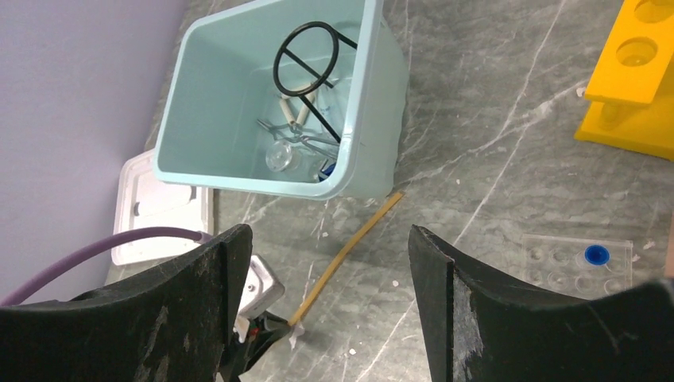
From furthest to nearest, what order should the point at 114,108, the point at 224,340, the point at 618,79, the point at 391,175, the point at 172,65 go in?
the point at 172,65
the point at 114,108
the point at 391,175
the point at 618,79
the point at 224,340

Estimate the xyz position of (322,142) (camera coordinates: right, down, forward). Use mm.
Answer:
(-29, -64, 473)

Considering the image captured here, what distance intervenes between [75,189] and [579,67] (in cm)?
83.3

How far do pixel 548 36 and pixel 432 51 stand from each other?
0.404ft

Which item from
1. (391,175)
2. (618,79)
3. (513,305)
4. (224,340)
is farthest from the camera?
(391,175)

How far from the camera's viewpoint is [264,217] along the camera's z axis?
0.509 m

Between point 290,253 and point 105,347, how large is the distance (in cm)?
41.7

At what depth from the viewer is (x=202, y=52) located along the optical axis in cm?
46.1

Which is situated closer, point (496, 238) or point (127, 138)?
point (496, 238)

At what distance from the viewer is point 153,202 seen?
2.182 feet

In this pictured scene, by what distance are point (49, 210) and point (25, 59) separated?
26.7 cm

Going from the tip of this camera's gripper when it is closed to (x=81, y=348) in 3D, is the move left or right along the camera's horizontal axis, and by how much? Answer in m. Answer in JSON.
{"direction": "left", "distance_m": 0.036}

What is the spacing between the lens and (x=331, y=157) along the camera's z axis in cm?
44.8

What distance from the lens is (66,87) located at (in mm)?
632

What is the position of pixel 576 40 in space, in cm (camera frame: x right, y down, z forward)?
(23.1, -14.7, 33.8)

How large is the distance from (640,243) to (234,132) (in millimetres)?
484

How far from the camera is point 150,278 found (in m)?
0.086

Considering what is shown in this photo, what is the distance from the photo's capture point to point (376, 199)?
418mm

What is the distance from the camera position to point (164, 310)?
3.06 inches

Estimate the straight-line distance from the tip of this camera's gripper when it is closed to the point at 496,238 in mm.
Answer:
249

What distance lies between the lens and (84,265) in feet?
2.302

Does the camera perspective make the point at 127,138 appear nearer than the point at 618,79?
No

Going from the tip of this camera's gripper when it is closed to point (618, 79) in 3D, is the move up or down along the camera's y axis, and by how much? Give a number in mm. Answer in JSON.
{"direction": "up", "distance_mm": 94}

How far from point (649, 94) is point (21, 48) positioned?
842mm

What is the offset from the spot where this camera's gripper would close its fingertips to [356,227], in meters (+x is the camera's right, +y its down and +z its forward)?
(0.022, 0.028, 0.276)

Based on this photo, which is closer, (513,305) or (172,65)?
(513,305)

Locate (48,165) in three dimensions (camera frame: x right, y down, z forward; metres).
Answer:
(-0.543, -0.043, 0.628)
